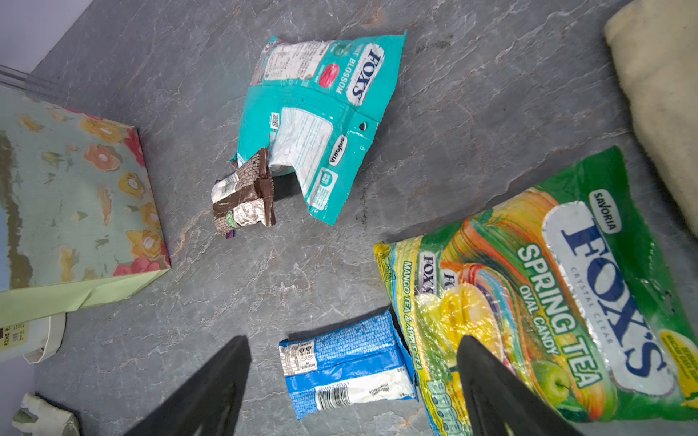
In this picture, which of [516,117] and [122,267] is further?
[122,267]

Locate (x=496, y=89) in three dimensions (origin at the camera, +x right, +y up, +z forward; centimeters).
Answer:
(10.3, 8.1, 17.6)

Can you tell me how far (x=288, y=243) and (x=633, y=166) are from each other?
0.256 m

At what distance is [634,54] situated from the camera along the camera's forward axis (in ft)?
0.454

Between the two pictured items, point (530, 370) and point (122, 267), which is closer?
point (530, 370)

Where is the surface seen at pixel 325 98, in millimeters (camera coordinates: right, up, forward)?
(-19, 72, 170)

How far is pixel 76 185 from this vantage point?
0.874ft

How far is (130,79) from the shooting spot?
1.229ft

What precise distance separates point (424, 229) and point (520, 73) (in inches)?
4.81

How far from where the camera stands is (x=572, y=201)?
13.7 cm

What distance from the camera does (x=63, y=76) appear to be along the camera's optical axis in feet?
1.548

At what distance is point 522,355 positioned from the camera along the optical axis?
0.136 m

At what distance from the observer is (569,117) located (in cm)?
15.9

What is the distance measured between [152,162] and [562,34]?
0.461 meters

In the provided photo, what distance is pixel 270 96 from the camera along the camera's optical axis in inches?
8.03

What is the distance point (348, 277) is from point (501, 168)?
5.62 inches

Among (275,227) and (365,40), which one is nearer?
(365,40)

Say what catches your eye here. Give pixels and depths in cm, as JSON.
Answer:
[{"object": "yellow-green packet", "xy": [547, 301], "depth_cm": 13.2}, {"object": "blue packet", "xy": [347, 366], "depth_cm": 19.5}, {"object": "teal packet", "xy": [321, 113], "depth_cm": 16.9}, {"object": "brown bar", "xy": [243, 196], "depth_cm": 19.9}]
